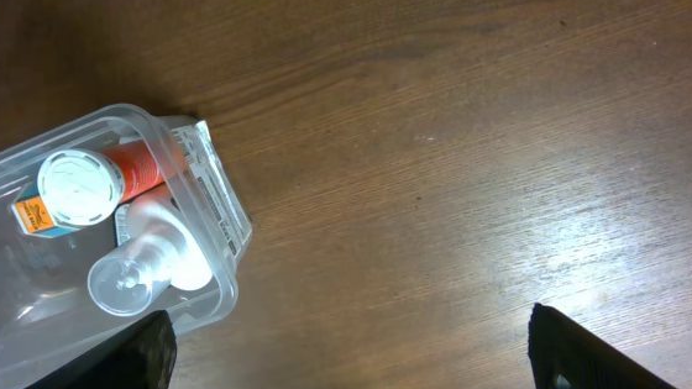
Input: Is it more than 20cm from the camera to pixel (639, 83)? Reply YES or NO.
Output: YES.
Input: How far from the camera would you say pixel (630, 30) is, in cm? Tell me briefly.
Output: Pixel (630, 30) is at a depth of 28.1cm.
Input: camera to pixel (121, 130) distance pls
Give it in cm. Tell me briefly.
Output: The distance between the lens and pixel (121, 130) is 21.3cm.
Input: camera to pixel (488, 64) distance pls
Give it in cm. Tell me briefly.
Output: The depth of pixel (488, 64) is 28.9cm.
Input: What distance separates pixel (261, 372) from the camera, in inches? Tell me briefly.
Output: The distance from the camera to pixel (261, 372) is 14.2in.
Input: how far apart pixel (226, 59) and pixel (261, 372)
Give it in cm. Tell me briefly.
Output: As the crow flies, pixel (226, 59) to pixel (261, 372) is 27.0cm.
